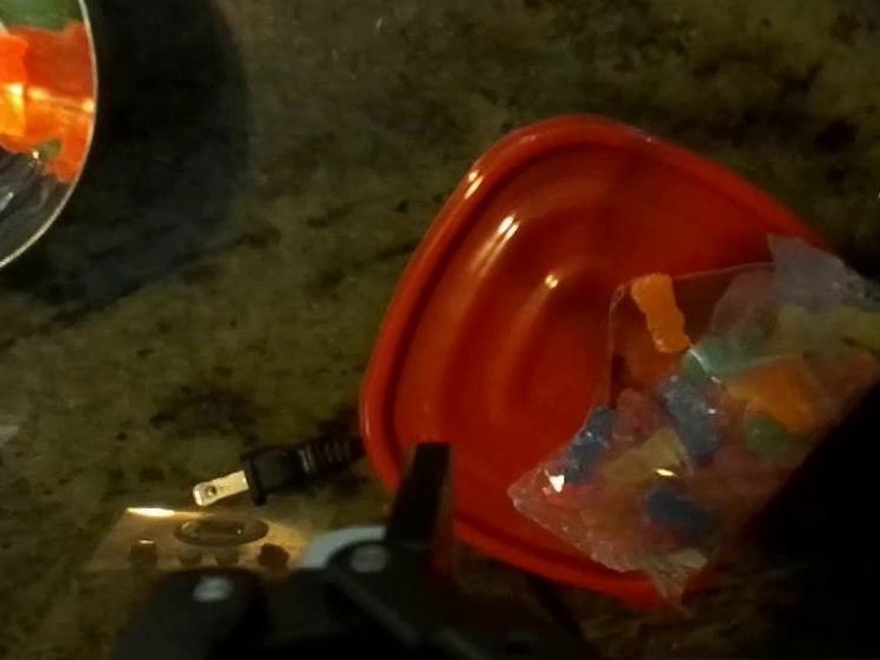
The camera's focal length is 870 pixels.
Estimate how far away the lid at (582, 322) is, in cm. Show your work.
Actual span ≈ 15.3 cm
Edges: (479, 549), (665, 142)
Span in pixels = √((665 - 479)² + (549 - 142)²) = 447 px
Depth = focal length × actual span / span in pixels = 870 × 15.3 / 447 = 29.8 cm
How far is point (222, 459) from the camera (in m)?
0.314
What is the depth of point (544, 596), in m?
0.341
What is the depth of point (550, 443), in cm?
31.0
